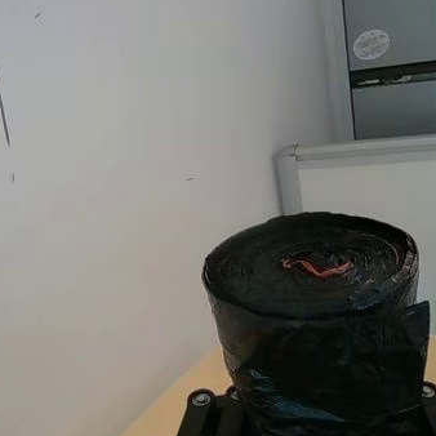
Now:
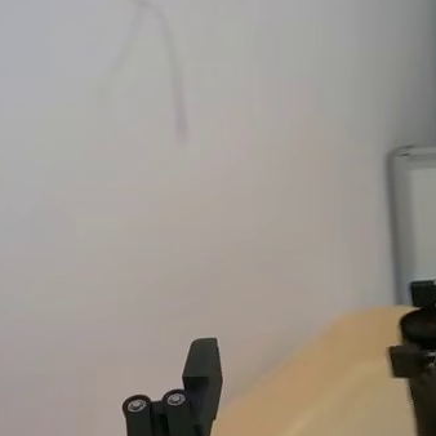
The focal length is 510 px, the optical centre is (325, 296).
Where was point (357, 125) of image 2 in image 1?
[239, 123]
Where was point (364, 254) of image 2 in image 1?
hidden
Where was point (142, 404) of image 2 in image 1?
on the gripper
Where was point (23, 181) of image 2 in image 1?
out of view
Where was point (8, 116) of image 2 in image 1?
out of view
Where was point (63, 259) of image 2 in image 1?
out of view
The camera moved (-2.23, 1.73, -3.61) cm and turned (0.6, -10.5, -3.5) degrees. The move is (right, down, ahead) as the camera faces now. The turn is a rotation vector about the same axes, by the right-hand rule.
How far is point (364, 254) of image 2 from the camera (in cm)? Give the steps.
In image 1: hidden, so can't triangulate
Depth ~ 81.1 cm
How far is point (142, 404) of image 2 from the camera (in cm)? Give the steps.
In image 1: it moves with the camera, so can't triangulate
Depth ~ 15.0 cm
